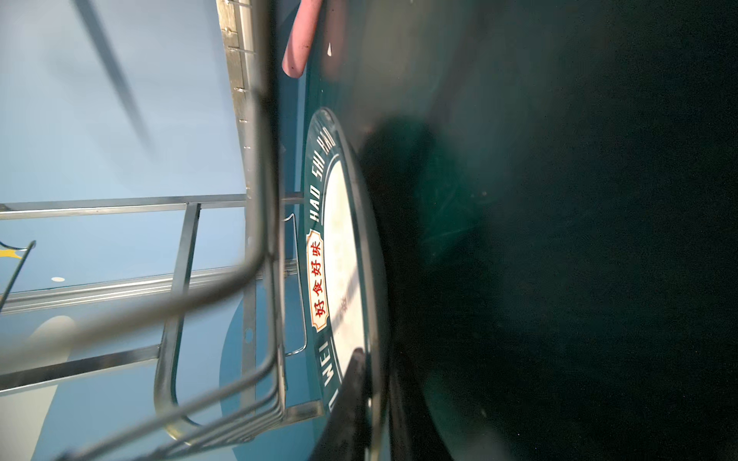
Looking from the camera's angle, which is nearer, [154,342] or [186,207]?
[154,342]

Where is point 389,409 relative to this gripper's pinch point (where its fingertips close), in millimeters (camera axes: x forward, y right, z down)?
(-20, 6, 3)

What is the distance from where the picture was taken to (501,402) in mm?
67

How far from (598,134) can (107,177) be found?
2.071 feet

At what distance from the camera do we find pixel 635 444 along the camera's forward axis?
42 millimetres

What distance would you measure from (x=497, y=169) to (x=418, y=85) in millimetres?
46

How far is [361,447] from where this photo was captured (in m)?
0.061

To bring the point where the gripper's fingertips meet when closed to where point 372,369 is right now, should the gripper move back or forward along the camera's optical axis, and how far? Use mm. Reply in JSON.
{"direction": "back", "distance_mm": 18}

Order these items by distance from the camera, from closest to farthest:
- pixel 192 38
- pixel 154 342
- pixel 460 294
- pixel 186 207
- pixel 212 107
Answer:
1. pixel 460 294
2. pixel 154 342
3. pixel 186 207
4. pixel 192 38
5. pixel 212 107

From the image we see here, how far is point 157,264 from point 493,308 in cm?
82.6

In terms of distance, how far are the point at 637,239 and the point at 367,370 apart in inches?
2.72

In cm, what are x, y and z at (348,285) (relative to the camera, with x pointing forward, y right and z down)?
(15.6, -1.4, 4.1)

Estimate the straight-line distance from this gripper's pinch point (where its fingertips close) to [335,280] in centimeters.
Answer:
9.1

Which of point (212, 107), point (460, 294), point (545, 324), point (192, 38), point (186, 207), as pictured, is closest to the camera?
point (545, 324)

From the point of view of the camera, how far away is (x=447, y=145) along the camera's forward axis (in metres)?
0.082

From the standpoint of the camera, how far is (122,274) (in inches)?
25.14

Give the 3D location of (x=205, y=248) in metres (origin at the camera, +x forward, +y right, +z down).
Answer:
(0.659, -0.425, 0.088)

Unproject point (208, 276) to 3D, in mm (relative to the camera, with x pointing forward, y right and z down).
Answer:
(714, -451, 167)

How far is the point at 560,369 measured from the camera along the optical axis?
53 mm

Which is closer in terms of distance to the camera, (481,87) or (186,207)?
(481,87)

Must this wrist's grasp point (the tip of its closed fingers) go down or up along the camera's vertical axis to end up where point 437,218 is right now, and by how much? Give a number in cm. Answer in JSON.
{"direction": "up", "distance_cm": 4.8}

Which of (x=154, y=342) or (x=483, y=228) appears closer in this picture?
(x=483, y=228)

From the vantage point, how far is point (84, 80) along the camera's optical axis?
0.334 meters

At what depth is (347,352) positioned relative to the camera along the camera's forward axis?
0.153 meters

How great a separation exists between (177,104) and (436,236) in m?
0.453

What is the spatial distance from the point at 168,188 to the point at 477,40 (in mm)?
588

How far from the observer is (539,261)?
0.056 meters
